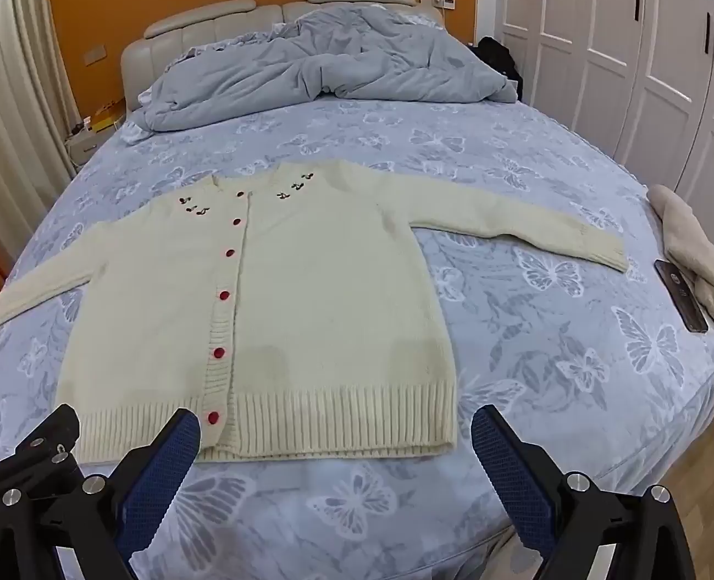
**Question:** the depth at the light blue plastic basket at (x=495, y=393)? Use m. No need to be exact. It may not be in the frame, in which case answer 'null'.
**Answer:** null

**Question:** Give the pixel coordinates of any bedspread. It may not be in the frame, in which case answer 'null'.
**Answer:** (x=527, y=333)

**Question:** What is the Euclidean distance between point (x=369, y=270) and point (x=541, y=318)? Use m. No need to be exact.
**Answer:** 0.23

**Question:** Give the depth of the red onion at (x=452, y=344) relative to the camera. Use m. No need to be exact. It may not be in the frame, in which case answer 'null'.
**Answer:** null

**Question:** Work out how far point (x=83, y=92) is from the camera's viewpoint. Use m. No need to be exact.
**Answer:** 1.42

